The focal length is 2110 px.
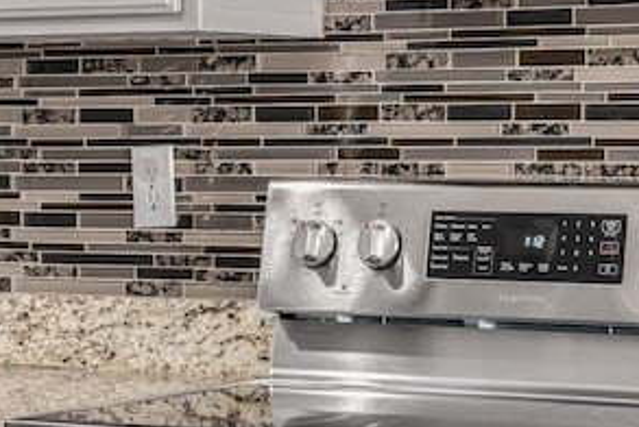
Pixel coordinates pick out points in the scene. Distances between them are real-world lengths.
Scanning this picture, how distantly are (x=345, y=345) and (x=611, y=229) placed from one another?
408 millimetres

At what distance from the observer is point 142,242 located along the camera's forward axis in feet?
10.0

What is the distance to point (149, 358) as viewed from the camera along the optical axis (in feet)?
9.88

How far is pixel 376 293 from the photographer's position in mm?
2713

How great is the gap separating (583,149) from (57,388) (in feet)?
2.49

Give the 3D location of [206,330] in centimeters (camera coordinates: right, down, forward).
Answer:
(-16, 16, 297)

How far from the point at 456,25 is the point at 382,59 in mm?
121

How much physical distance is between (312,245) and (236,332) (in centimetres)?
26

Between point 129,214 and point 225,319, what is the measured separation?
239mm

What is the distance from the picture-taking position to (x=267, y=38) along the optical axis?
114 inches

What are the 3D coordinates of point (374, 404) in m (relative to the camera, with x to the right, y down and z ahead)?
(0.07, 0.24, 2.63)

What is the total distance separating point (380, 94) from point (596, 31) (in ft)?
1.07

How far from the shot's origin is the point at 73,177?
3.12 metres

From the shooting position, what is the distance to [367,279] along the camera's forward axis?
272 cm

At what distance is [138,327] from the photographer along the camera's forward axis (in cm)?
302

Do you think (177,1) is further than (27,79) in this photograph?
No

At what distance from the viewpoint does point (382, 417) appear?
2473 millimetres

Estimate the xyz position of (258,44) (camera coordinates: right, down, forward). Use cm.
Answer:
(-9, -24, 298)

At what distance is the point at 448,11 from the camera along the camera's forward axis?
112 inches
